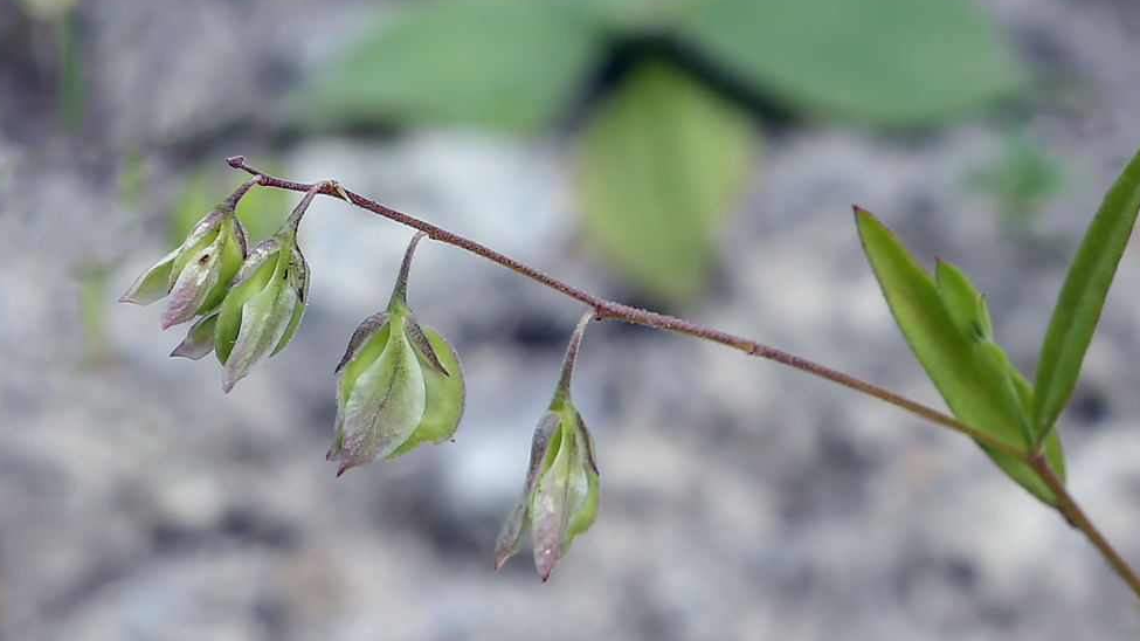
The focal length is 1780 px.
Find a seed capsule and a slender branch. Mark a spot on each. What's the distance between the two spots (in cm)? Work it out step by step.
Seed capsule: at (555, 477), depth ≈ 7.6 cm
Slender branch: at (638, 314), depth ≈ 7.3 cm
Gap across the image ≈ 0.8 cm
Depth gap = 7.6 - 7.3 = 0.3 cm
Distance = √(gap across the image² + depth gap²) = √(0.8² + 0.3²) = 0.9 cm
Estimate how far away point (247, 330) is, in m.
0.074
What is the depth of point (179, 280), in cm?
7.3
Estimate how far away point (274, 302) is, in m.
0.074
